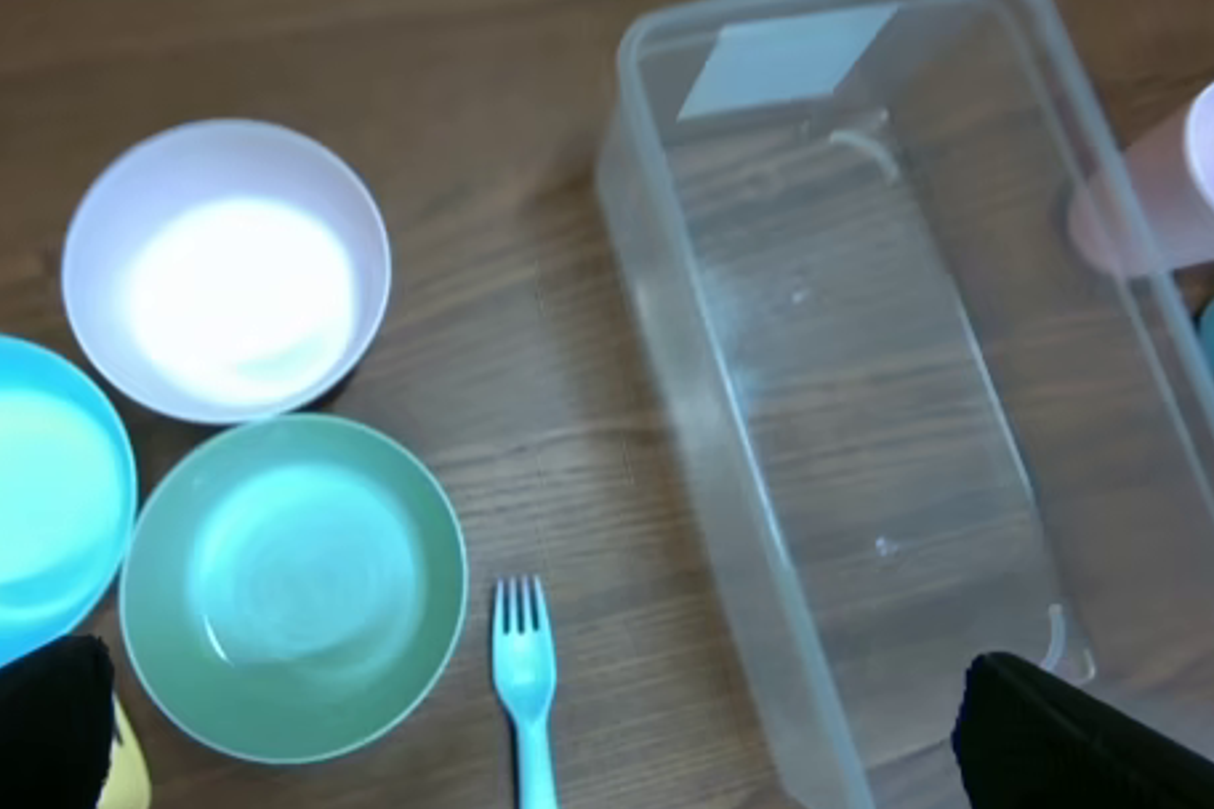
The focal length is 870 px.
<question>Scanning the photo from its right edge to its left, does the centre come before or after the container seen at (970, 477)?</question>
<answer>after</answer>
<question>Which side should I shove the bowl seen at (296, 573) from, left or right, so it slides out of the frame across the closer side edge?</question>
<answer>right</answer>
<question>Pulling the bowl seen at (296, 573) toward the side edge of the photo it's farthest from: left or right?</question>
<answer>right</answer>
